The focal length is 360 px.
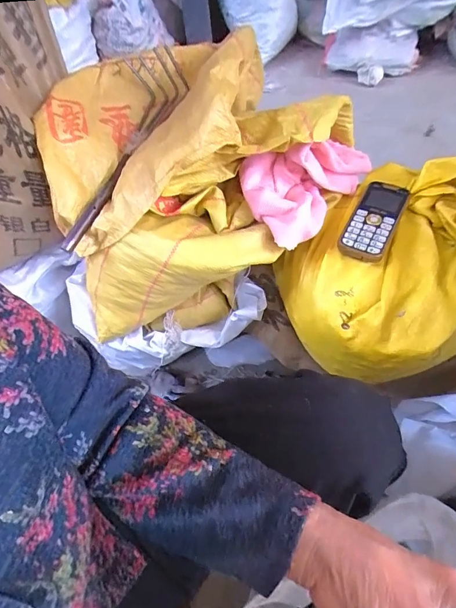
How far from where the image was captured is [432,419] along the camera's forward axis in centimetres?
53.7

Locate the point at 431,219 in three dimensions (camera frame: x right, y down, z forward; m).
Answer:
(0.290, -0.120, 0.519)

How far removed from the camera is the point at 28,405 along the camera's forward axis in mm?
226

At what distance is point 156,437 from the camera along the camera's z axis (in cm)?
30.2

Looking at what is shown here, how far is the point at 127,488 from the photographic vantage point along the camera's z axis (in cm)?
28.8

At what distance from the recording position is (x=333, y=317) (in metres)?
0.46

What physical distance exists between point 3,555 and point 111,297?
371 mm

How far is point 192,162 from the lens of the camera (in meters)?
0.41

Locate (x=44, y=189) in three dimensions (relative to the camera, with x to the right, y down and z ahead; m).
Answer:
(-0.265, -0.166, 0.528)

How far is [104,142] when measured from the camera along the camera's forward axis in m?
0.51

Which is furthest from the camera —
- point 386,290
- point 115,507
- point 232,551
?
point 386,290

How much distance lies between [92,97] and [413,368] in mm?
575

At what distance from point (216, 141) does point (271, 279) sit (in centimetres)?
22.3

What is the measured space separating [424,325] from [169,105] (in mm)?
474

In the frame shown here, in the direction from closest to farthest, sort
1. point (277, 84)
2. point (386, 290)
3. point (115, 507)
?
point (115, 507)
point (386, 290)
point (277, 84)

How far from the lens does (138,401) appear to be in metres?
0.32

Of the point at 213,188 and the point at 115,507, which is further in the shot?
the point at 213,188

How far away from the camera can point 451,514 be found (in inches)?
15.34

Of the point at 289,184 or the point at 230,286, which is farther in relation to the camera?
the point at 230,286

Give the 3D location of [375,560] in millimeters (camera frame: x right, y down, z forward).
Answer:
(87, 151, 214)

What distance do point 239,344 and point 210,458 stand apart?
1.661 ft

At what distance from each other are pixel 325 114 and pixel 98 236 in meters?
0.33

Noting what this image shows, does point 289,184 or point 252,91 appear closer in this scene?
point 289,184
